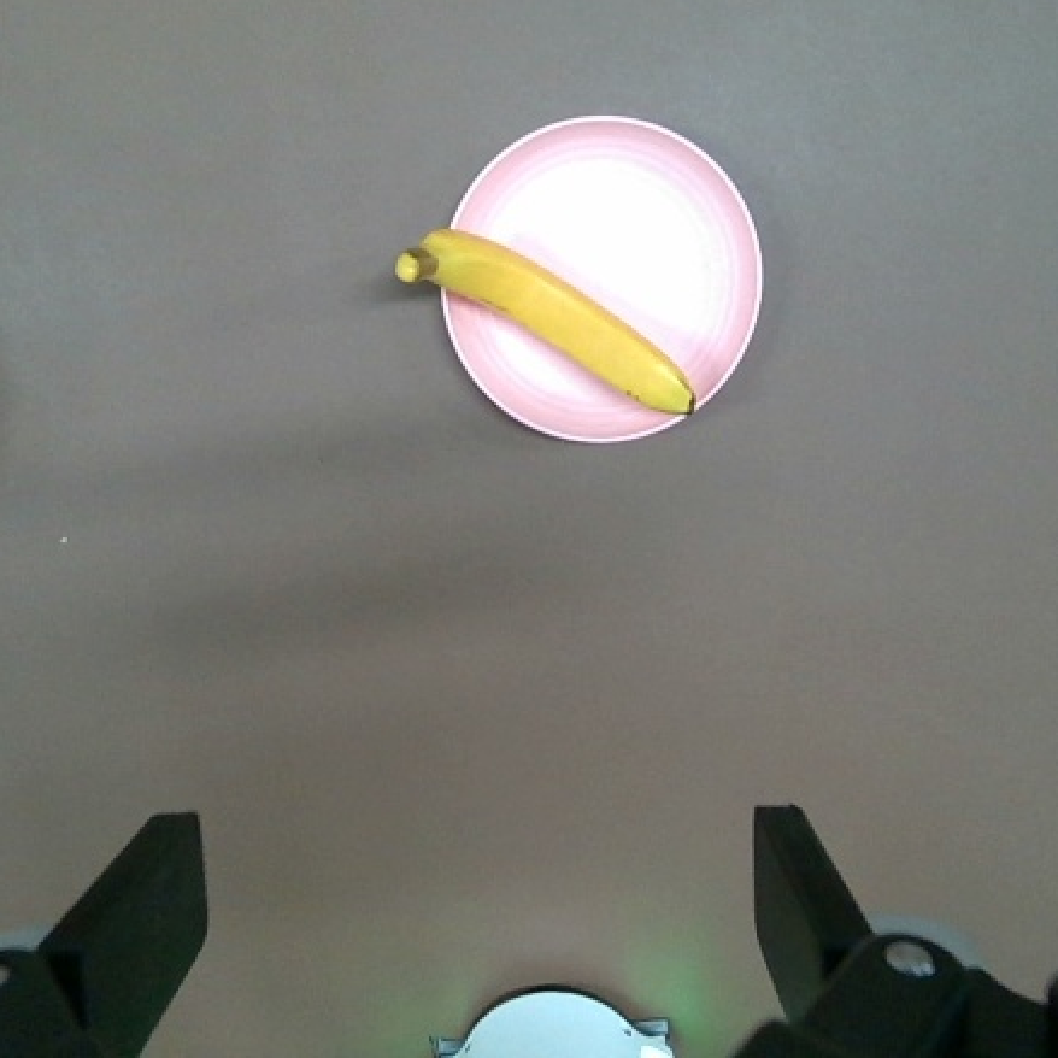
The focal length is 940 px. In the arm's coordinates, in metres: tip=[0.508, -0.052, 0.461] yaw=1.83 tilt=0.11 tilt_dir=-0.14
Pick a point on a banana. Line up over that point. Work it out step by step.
Banana: pixel (468, 263)
Going straight down, the gripper lands at: (546, 427)
Offset right in the picture ≈ -0.041 m
Offset up in the picture ≈ 0.102 m
Picture right, in the arm's axes = (cos(yaw), sin(yaw)) = (cos(1.83), sin(1.83)) = (-0.256, 0.967)
Picture up, in the arm's axes = (-sin(yaw), cos(yaw)) = (-0.967, -0.256)
Move = offset right * picture right + offset up * picture up = -0.041 * (-0.256, 0.967) + 0.102 * (-0.967, -0.256) = (-0.088, -0.066) m
Goal = tip + move = (0.508, -0.052) + (-0.088, -0.066) = (0.420, -0.118) m
Length of the move = sqrt((-0.088)^2 + (-0.066)^2) = 0.110 m
Lined up already (within 0.02 m)? 0.110 >= 0.02, so no
